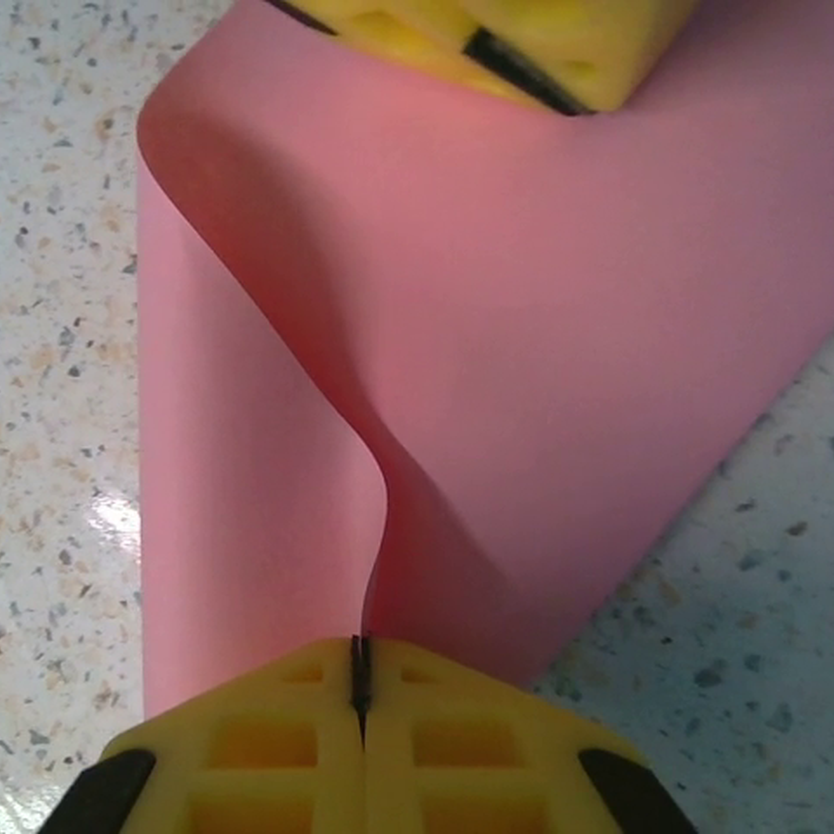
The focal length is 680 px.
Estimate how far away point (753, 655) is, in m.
0.089
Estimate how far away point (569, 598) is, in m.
0.094
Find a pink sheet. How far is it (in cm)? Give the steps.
Location: (463, 330)
Edge pixels: (141, 356), (810, 356)
Apparent span = 810 - 141 = 669 px
Actual span ~ 9.7 cm
Depth = focal length * actual span / apparent span = 680 * 9.7 / 669 = 9.9 cm
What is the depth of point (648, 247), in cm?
9.0
